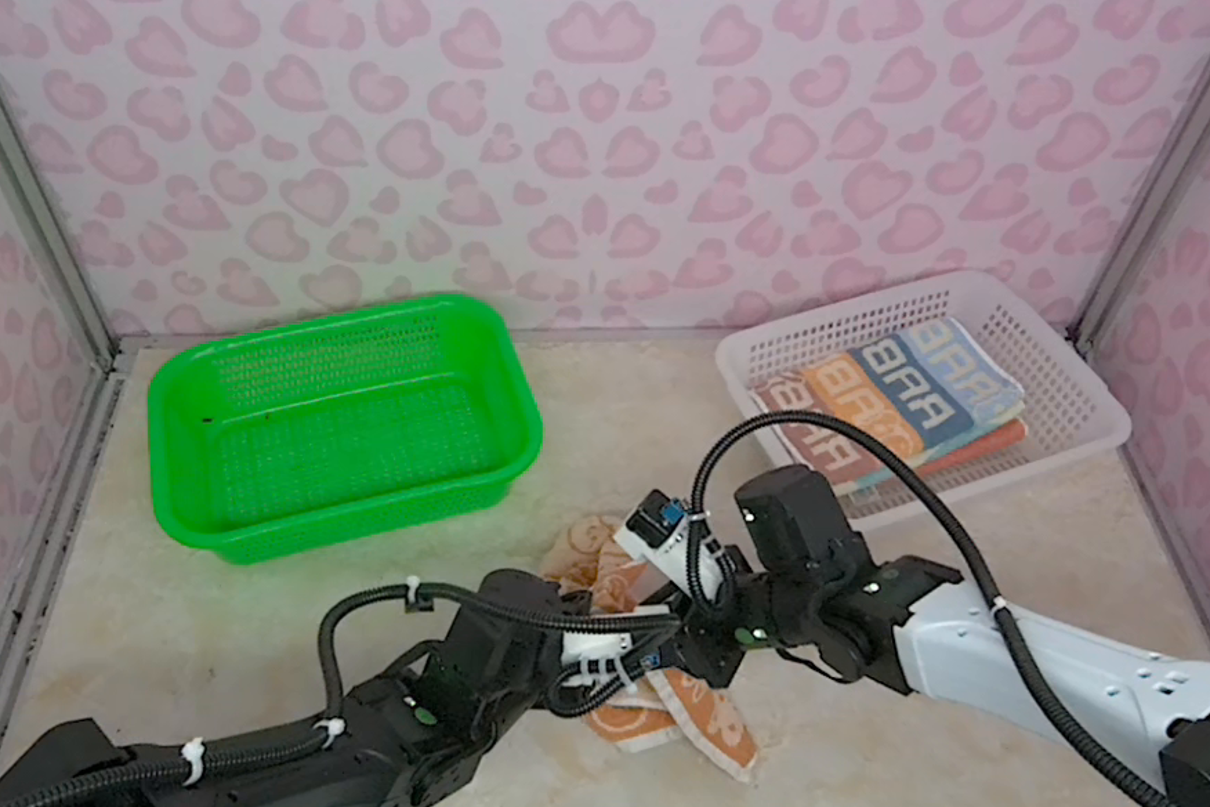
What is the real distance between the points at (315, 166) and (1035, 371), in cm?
79.2
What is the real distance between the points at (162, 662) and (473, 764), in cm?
43.7
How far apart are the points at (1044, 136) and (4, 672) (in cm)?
117.4
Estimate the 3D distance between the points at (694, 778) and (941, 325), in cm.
58.1
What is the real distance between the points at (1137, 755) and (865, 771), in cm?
43.6
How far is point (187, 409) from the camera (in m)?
1.09
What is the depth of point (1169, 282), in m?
1.12
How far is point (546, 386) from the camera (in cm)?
119.3
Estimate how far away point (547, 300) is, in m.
1.23
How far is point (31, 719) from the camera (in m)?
0.95
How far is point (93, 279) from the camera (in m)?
1.20
